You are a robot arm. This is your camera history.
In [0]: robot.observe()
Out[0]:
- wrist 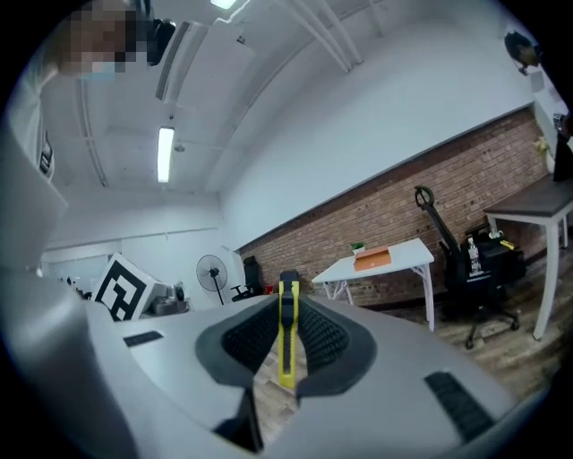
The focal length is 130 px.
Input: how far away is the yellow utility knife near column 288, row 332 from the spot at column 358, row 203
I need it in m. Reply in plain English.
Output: A string stretched from the spot at column 358, row 203 to the yellow utility knife near column 288, row 332 would measure 1.56 m.
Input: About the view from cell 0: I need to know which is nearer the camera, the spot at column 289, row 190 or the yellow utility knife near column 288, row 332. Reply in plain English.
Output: Between the spot at column 289, row 190 and the yellow utility knife near column 288, row 332, the one that comes first in depth is the yellow utility knife near column 288, row 332.
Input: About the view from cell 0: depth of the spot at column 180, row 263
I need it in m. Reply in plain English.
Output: Along the camera's viewing axis, the spot at column 180, row 263 is 2.48 m out.
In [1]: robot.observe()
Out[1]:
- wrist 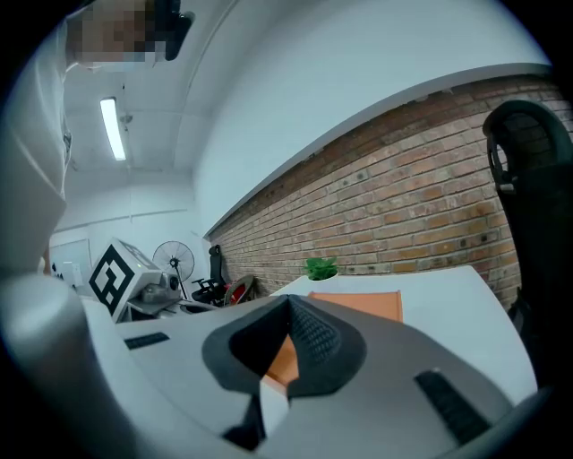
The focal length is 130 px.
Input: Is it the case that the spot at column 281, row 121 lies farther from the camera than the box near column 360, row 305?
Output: yes
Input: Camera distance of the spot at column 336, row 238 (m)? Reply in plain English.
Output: From where the picture was taken, the spot at column 336, row 238 is about 0.76 m away.
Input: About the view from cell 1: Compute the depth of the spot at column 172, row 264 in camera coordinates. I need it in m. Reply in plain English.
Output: The camera sees the spot at column 172, row 264 at a depth of 2.09 m.
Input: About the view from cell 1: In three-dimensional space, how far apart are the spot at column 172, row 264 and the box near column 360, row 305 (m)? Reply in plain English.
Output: In the real scene, the spot at column 172, row 264 and the box near column 360, row 305 are separated by 3.04 m, point to point.
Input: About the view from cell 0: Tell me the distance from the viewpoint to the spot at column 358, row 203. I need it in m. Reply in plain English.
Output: The distance from the camera to the spot at column 358, row 203 comes out to 1.40 m.
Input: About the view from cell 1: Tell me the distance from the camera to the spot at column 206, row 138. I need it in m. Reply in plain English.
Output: The spot at column 206, row 138 appears at a camera distance of 1.85 m.
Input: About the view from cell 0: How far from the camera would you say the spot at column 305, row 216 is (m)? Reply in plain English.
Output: Seen from the camera, the spot at column 305, row 216 lies at a depth of 1.91 m.
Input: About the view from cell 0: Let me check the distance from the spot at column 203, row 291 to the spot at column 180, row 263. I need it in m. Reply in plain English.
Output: Going straight from the spot at column 203, row 291 to the spot at column 180, row 263 covers 0.81 m.
